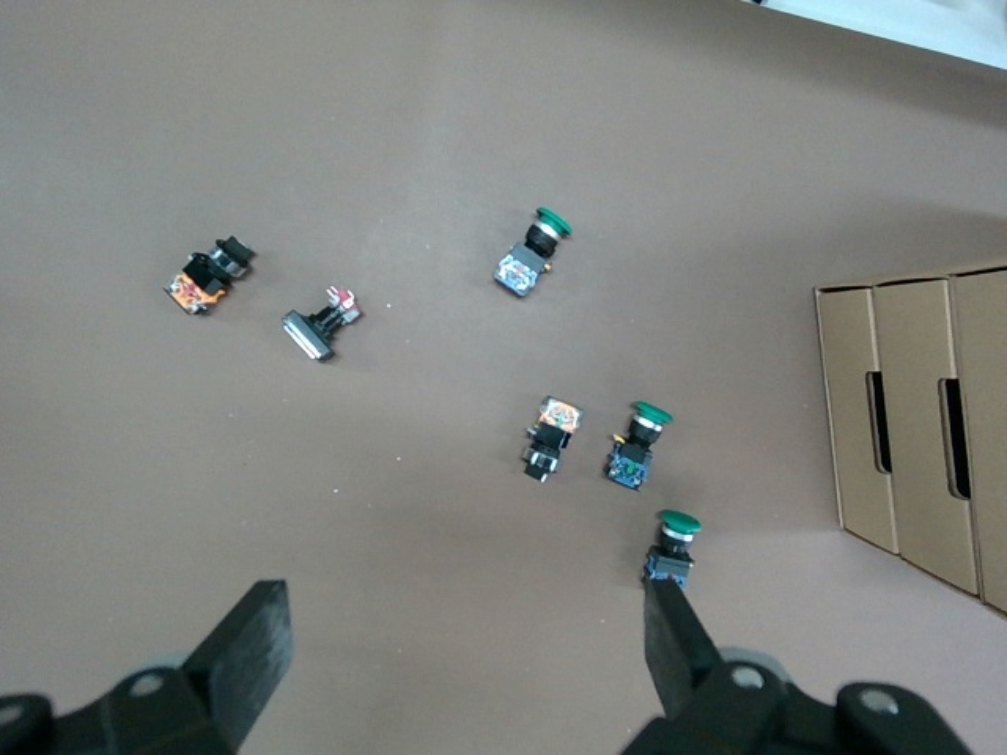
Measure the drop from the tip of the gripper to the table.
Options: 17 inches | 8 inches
17 inches
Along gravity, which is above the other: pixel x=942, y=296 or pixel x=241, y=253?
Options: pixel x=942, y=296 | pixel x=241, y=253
pixel x=942, y=296
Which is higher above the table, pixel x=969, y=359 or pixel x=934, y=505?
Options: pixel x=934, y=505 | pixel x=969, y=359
pixel x=969, y=359
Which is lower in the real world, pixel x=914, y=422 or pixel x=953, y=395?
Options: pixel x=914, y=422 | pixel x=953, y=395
pixel x=914, y=422
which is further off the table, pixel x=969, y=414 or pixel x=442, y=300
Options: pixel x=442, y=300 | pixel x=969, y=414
pixel x=969, y=414
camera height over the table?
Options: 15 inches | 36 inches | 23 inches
23 inches
